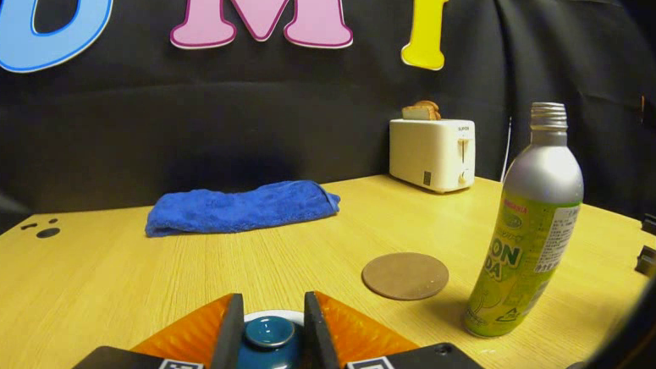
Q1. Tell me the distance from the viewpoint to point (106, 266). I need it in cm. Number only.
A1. 24

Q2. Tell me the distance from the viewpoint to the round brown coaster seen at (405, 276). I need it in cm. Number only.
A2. 27

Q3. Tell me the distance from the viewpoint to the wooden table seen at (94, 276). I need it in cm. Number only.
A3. 22

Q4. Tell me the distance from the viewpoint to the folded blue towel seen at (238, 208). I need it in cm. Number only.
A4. 43

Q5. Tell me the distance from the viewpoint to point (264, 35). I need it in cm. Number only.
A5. 43

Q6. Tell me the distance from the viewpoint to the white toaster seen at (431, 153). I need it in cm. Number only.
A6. 55

